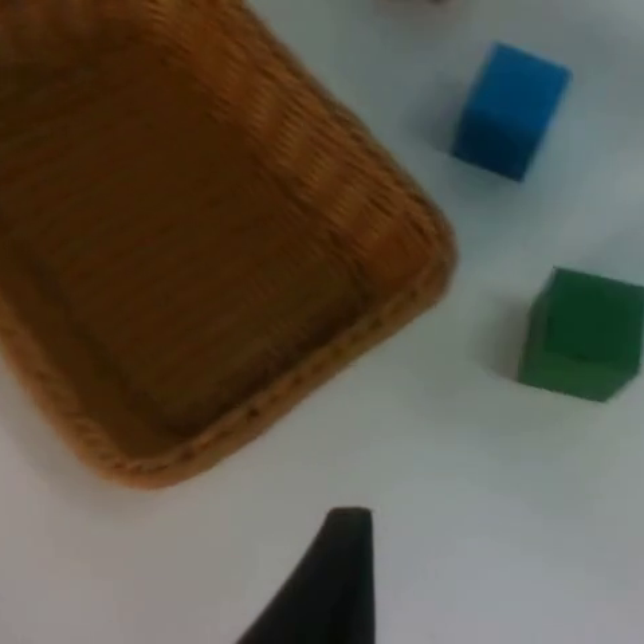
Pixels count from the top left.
**Question:** Horizontal direction for moving the wicker basket located at <193, 238> to the blue cube located at <515, 97>? (left/right)
**Answer:** right

**Question:** Quick one: the blue cube located at <515, 97> wider than 3.5 centimetres?
**Answer:** yep

**Question:** The green cube located at <586, 318> stays put; if you carried the wicker basket located at <193, 238> there, would you move it right or left across the image?
**Answer:** right

**Question:** Direction in the image for moving the green cube located at <586, 318> to the blue cube located at <515, 97>? Answer up or down.
**Answer:** up

**Question:** Take the blue cube located at <515, 97> as the reference point: in the frame, is the wicker basket located at <193, 238> up or down from it?
**Answer:** down

